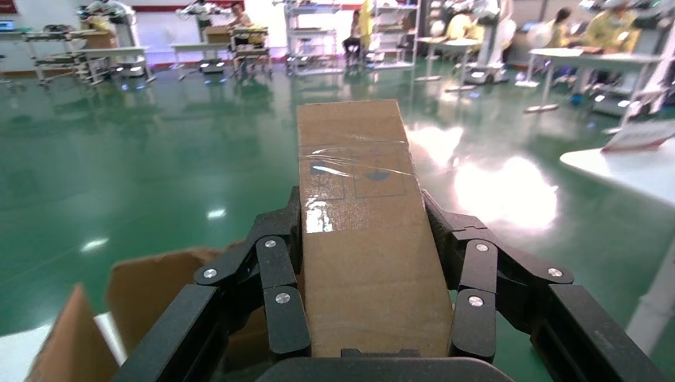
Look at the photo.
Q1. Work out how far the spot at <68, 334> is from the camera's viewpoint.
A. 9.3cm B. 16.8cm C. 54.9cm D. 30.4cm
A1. D

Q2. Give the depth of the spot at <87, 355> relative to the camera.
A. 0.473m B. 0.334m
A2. B

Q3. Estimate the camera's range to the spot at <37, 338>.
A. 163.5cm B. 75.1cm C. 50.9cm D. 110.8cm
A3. C

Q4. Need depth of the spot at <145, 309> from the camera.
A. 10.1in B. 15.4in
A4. B

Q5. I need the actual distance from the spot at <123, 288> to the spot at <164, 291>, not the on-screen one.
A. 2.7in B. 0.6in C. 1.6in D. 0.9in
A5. C

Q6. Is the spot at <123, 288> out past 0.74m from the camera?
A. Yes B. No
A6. B

